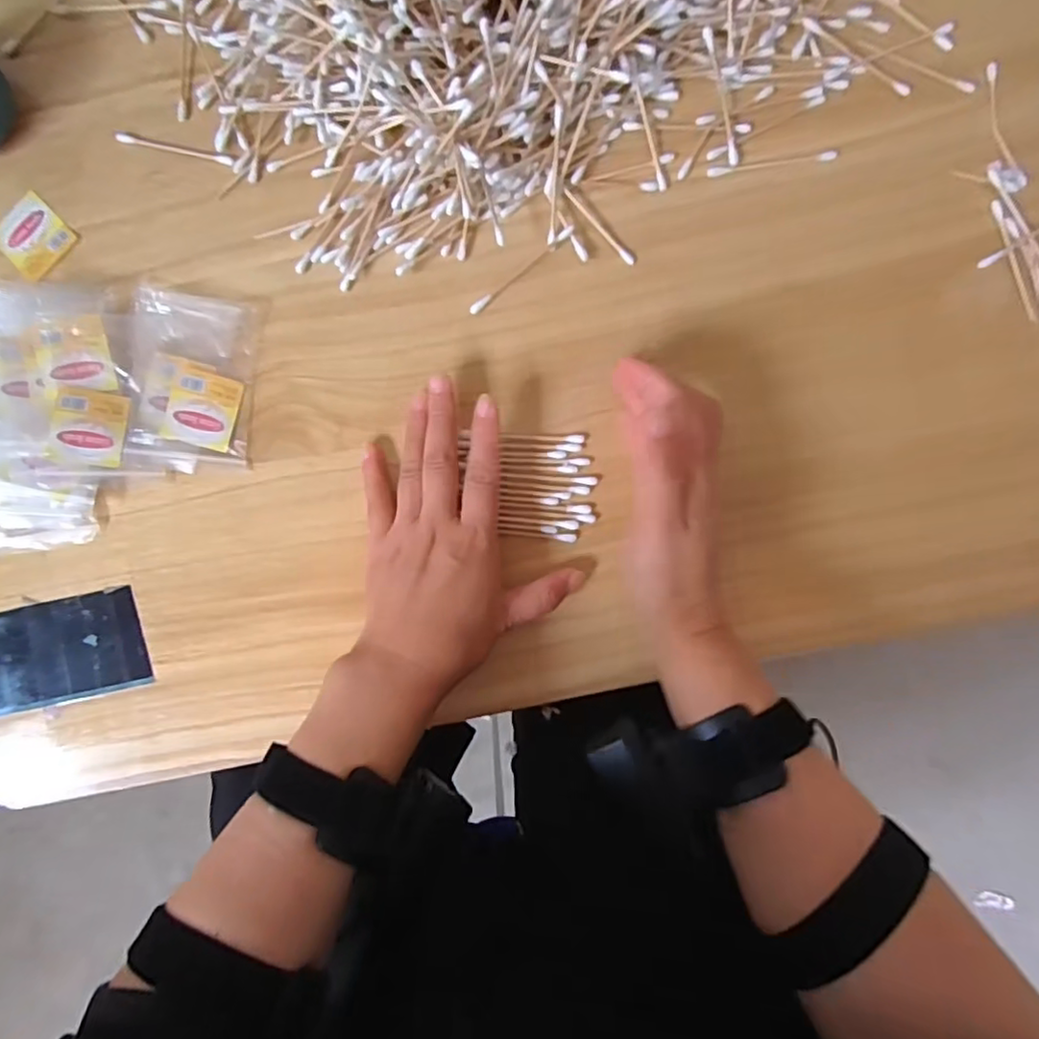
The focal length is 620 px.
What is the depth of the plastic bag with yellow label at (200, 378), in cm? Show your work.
Endpoints: (187, 293), (187, 471)
Actual size ≈ 10.4 cm
Apparent size = 471 − 293 = 178 px
Depth = focal length × actual size / apparent size = 620 × 10.4 / 178 = 36.2 cm
